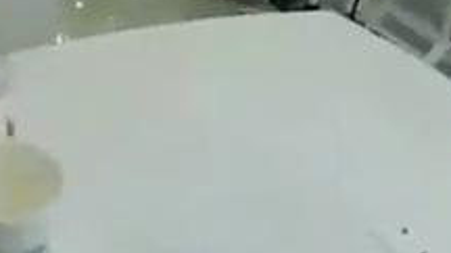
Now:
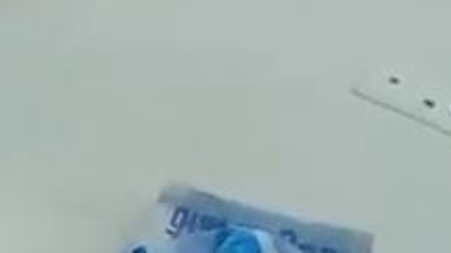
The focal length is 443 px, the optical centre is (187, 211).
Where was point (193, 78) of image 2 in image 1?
[249, 181]
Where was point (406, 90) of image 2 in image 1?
[410, 241]
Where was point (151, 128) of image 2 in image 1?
[204, 209]
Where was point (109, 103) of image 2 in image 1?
[181, 179]
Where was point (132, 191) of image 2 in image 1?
[174, 250]
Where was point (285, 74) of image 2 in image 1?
[319, 200]
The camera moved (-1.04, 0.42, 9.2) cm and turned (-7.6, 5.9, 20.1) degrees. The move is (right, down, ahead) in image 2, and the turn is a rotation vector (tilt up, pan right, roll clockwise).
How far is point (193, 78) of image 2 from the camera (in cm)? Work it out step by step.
In image 1: (249, 181)
Lens distortion: too large to triangulate
Depth by eye ≈ 31.0 cm
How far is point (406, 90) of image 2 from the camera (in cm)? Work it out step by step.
In image 1: (410, 241)
Lens distortion: too large to triangulate
Depth by eye ≈ 30.8 cm
